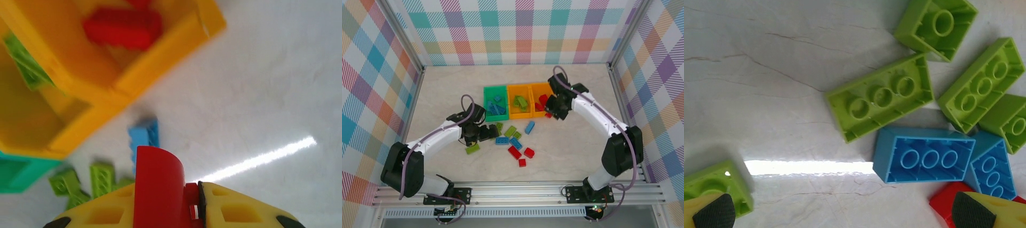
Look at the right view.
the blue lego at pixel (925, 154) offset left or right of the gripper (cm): right by 5
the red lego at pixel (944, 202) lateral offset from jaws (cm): right by 8
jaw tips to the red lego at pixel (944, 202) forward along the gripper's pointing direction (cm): 6
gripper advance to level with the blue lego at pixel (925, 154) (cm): 5
